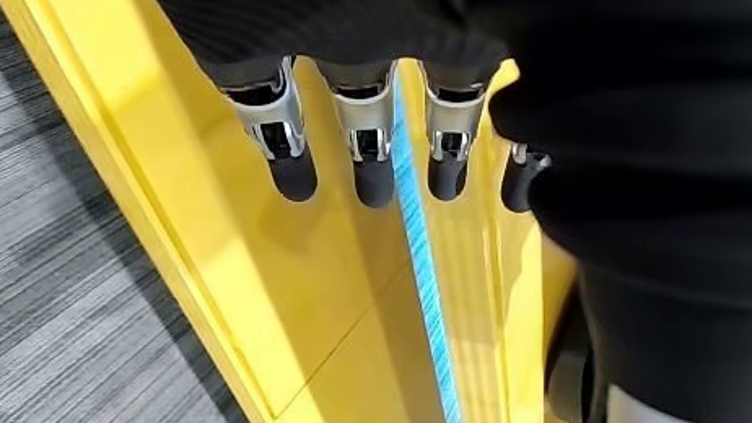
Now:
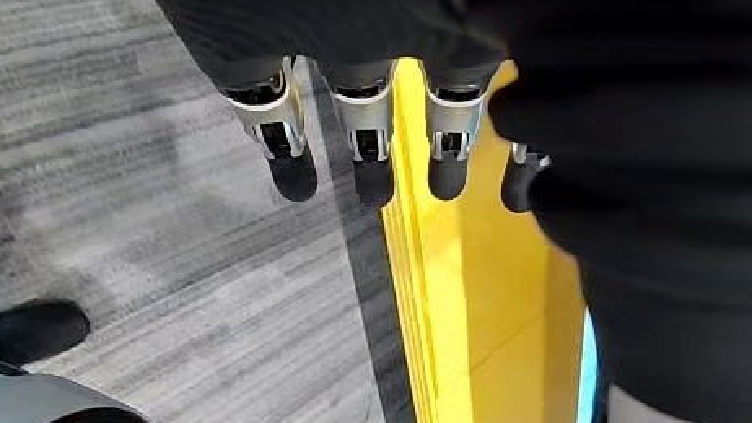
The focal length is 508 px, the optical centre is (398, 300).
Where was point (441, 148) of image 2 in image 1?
on the gripper
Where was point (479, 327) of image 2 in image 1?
[302, 336]
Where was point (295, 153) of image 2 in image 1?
on the gripper
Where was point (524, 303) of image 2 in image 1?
[347, 297]
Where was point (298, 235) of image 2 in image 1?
[68, 289]
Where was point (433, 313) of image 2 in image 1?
[241, 339]
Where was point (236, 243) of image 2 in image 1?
out of view
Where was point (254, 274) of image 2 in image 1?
[21, 347]
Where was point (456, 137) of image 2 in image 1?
on the gripper
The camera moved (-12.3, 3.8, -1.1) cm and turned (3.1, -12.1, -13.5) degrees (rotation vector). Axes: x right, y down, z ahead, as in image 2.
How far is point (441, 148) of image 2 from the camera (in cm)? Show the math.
Same point in image 1: it moves with the camera, so can't triangulate
Depth ≈ 17.4 cm
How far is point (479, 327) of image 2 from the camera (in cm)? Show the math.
Same point in image 1: (302, 336)
Lens distortion: small
Corrected for the turn = (302, 336) rotated by (-3.1, 12.1, 13.5) degrees = (400, 352)
Shift in x = 400 − 479 = -79 px
Pixels from centre = 400 − 398 = 2 px
Depth = (focal length × move right − pixels from centre × move ahead) / shift = (508 × (-12.3) − 2 × (-1.1)) / (-79) = (-6248.4 − (-2.2)) / (-79) = -6246.2 / (-79) = 79.1 cm
